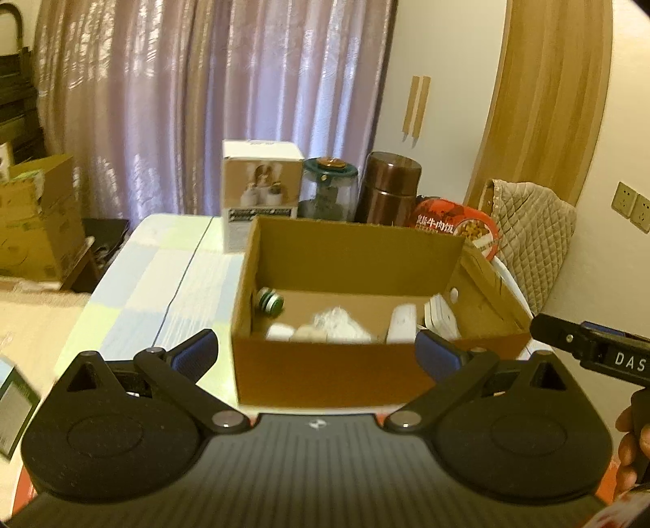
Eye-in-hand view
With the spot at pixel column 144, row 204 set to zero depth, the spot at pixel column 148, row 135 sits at -20 cm.
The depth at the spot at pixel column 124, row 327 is 35 cm.
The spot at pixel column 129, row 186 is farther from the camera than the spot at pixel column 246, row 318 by 103 cm.
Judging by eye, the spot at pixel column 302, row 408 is 31 cm from the camera.
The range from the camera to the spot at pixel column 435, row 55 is 76 cm.
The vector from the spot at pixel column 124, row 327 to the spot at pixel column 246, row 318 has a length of 21 cm.
